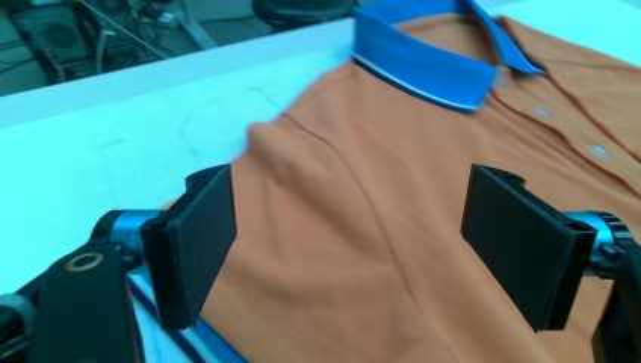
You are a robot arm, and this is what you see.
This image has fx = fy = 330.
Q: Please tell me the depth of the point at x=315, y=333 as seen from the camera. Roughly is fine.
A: Roughly 16 centimeters.
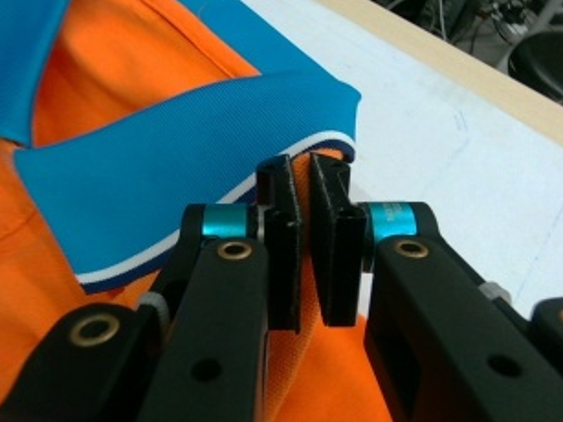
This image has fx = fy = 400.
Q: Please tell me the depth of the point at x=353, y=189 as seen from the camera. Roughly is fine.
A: Roughly 24 centimeters.
